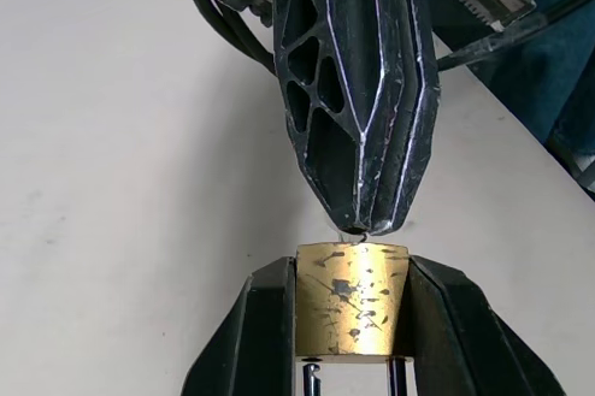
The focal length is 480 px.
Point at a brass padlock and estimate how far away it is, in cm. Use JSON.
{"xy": [353, 296], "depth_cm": 9.6}
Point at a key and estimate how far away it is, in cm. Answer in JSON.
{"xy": [355, 235], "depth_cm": 9.5}
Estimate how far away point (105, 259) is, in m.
0.24
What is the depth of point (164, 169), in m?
0.28
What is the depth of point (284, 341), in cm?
7.2
